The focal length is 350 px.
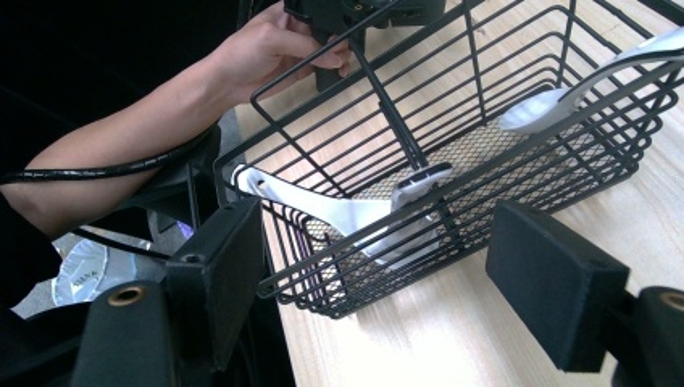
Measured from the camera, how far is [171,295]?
6.7 cm

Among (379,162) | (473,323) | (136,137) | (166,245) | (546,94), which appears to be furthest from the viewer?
(166,245)

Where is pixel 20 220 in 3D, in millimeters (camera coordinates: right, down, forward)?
(-305, 25, 330)

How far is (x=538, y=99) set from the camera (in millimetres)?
205

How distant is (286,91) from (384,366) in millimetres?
296

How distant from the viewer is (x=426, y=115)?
11.83 inches

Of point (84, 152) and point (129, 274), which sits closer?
point (84, 152)

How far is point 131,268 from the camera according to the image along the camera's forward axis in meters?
1.10

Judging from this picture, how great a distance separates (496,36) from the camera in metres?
0.31

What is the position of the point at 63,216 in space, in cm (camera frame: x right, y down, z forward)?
(-28.0, 2.4, 35.1)

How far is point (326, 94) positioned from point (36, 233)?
34.4 centimetres

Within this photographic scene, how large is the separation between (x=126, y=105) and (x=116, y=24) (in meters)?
0.29

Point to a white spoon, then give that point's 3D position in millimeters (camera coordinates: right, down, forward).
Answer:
(339, 212), at (-1, 12, 219)

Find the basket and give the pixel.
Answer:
[452,173]

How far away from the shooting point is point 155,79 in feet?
3.96

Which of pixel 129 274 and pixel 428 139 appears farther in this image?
pixel 129 274

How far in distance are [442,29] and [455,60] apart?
43 mm

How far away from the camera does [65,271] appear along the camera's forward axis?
1.12 meters

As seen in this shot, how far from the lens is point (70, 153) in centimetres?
33.3
